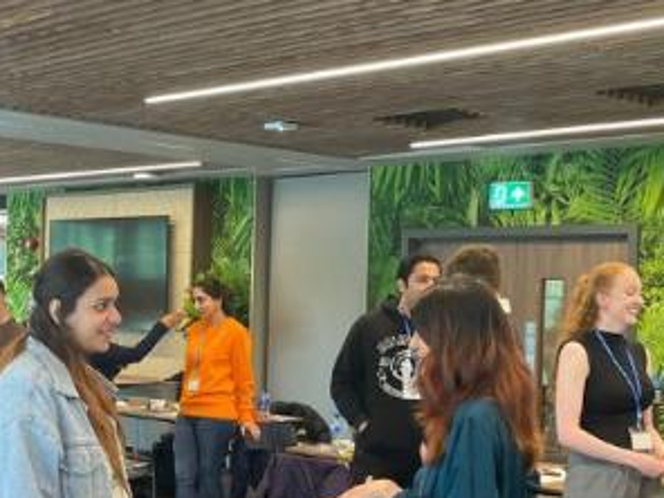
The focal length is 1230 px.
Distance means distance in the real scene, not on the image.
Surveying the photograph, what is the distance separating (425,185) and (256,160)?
4.64ft

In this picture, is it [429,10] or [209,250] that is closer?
[429,10]

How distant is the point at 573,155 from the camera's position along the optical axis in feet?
31.3

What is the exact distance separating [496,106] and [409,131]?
3.99 feet

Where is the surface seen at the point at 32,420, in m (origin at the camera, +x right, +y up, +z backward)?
(-0.58, -0.33, -2.33)

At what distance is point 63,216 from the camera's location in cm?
1370

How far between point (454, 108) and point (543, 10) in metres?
2.59

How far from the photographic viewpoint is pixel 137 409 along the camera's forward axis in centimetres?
843

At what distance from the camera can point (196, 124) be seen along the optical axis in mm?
8585

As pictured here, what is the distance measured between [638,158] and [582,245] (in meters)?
0.76

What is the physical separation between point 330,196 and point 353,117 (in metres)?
3.02

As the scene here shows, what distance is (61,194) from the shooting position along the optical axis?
1372cm

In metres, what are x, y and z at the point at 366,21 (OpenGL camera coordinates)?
(0.14, 0.99, -5.51)

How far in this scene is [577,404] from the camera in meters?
4.01

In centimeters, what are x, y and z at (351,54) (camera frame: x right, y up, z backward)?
(9, 96, -623)

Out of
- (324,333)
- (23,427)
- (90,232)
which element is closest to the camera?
(23,427)

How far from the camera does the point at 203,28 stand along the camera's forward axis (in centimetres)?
564

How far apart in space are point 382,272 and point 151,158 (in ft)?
7.27

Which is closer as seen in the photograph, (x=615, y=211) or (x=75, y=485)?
(x=75, y=485)

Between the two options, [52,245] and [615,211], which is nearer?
[615,211]

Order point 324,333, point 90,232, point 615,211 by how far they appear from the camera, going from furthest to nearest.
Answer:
point 90,232 → point 324,333 → point 615,211

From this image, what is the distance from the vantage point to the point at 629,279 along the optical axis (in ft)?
13.4

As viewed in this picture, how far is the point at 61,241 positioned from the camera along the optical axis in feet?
44.9
